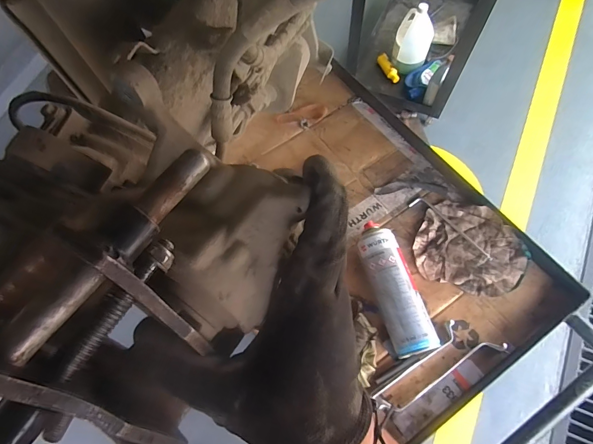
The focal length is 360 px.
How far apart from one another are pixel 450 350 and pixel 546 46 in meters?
1.847

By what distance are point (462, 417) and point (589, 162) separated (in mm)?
1168

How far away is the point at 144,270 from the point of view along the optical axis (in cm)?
14.8

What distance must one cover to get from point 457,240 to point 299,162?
0.322m

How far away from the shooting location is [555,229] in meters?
1.437

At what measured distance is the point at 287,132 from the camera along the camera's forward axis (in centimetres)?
76.8

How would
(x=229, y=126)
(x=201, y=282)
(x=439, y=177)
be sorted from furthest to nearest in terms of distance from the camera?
(x=439, y=177) → (x=229, y=126) → (x=201, y=282)

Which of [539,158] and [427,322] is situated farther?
[539,158]

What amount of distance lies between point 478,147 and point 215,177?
5.569 ft

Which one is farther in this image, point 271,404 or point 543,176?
point 543,176

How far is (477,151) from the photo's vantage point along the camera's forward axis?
5.361 ft

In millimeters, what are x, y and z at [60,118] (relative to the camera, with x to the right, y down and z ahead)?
(-159, -70, 238)

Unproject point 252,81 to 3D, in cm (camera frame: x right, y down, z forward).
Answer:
(-3.8, -12.3, 31.3)

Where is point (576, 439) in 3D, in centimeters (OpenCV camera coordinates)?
(89.2, 69.4, 116.4)

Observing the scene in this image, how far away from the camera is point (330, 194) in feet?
0.559

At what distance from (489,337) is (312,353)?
50.6cm

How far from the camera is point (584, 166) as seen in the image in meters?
1.539

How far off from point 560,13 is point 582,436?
189.8 cm

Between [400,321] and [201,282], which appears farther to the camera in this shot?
[400,321]

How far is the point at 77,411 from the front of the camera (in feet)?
0.393

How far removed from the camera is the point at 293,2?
0.155 meters

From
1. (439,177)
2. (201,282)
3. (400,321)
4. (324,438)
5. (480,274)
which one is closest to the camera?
(201,282)

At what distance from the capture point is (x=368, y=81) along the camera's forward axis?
5.596 ft
